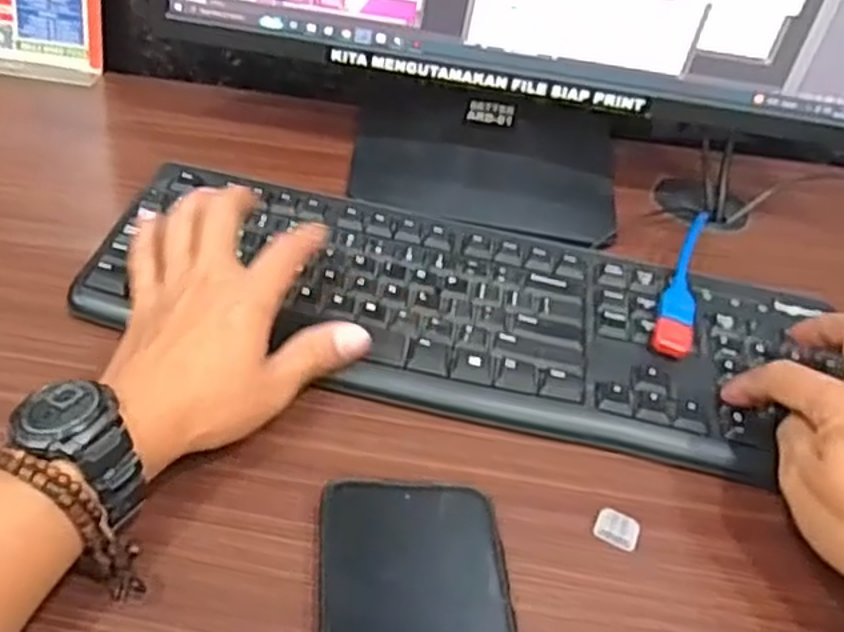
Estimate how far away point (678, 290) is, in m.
0.50
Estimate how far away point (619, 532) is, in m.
0.39
